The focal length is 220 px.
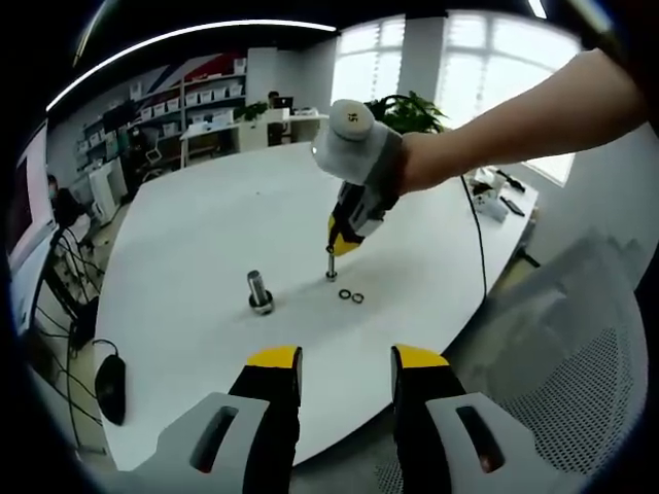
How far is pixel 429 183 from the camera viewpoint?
0.677ft

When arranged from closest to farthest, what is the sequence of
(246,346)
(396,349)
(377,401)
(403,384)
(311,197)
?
1. (403,384)
2. (396,349)
3. (377,401)
4. (246,346)
5. (311,197)

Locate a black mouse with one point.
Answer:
(110,386)

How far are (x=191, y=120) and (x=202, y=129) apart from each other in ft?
6.792

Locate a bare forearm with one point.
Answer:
(515, 114)

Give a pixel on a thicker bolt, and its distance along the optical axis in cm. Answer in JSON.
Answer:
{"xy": [257, 291], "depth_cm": 26.2}

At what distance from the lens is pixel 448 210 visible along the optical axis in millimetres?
594

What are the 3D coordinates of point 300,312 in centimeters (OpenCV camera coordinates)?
(-6.2, 8.6, 29.5)

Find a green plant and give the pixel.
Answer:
[407, 103]

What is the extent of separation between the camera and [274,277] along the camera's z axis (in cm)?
34.0

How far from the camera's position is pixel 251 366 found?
0.080 m

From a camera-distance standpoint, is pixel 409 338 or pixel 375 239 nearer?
pixel 409 338

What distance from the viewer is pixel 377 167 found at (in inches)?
7.45

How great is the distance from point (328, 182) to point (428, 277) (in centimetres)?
44.0

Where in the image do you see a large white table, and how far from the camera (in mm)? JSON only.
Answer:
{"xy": [207, 237], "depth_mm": 405}

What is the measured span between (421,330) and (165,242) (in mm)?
548

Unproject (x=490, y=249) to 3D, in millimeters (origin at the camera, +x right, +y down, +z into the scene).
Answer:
(365, -4, 455)

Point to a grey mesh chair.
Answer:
[577, 350]

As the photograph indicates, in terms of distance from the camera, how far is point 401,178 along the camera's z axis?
0.210 metres

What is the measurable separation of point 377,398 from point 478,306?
0.237m

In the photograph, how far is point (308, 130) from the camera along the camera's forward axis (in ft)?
10.259

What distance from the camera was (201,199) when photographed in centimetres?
54.2
